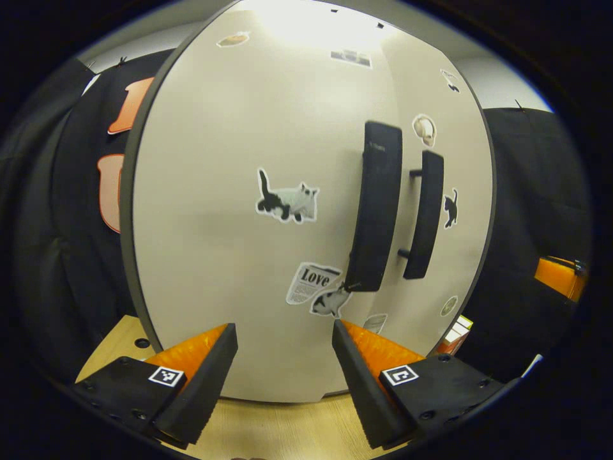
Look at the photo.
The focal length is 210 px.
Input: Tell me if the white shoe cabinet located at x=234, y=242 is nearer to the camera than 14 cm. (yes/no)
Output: no
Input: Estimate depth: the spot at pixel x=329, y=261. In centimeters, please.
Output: about 20.7 cm
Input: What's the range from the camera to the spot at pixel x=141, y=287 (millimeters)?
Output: about 167 mm
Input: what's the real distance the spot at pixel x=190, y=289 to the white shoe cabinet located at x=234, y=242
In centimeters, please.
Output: about 7.9 cm
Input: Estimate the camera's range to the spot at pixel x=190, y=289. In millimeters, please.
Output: about 181 mm
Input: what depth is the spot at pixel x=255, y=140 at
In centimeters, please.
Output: about 16.4 cm
